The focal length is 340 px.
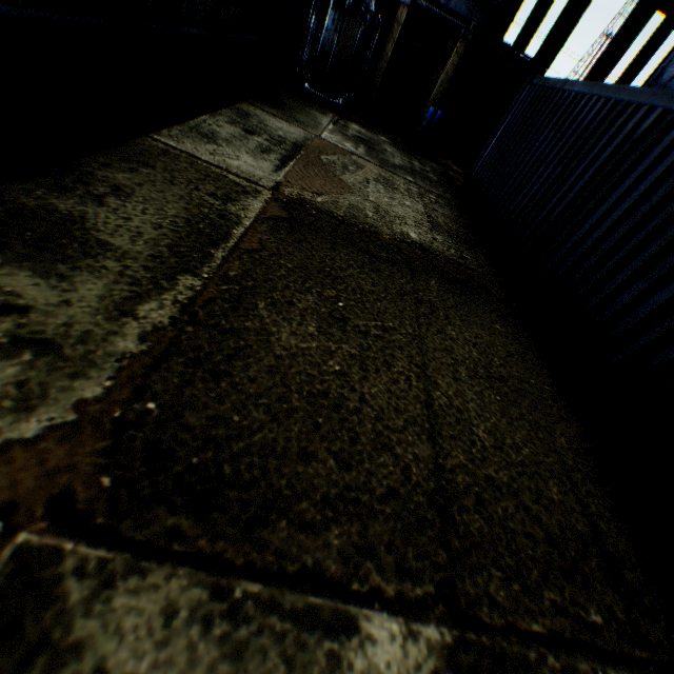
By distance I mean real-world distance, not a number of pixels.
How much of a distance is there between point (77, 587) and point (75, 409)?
868mm

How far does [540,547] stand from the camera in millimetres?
2367

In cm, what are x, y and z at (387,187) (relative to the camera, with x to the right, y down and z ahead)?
(109, -326, 737)

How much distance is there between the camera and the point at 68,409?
184cm

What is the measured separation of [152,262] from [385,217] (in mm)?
4226

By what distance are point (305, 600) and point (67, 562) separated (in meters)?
1.06

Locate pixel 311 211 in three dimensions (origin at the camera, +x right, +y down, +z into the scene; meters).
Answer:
(-0.38, -1.84, 4.94)

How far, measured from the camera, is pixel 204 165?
4.64 metres

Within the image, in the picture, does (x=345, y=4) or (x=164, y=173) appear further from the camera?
(x=345, y=4)

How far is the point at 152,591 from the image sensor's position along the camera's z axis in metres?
1.46

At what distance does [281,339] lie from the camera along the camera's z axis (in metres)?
2.84

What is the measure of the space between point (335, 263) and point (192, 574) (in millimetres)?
3301

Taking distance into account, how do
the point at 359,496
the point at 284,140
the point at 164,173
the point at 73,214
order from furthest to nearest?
the point at 284,140
the point at 164,173
the point at 73,214
the point at 359,496

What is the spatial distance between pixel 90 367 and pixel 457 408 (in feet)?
9.31

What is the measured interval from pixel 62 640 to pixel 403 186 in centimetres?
862

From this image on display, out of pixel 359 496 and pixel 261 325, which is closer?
pixel 359 496

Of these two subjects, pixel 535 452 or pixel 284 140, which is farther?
pixel 284 140

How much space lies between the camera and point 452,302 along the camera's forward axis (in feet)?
15.0

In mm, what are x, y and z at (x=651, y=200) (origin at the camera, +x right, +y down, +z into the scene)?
(3706, -1608, 3973)

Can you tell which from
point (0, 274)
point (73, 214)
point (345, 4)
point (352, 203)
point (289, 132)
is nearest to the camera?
point (0, 274)

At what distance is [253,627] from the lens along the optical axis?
4.91ft

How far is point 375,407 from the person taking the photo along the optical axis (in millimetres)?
2703

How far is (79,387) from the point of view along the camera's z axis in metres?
1.94
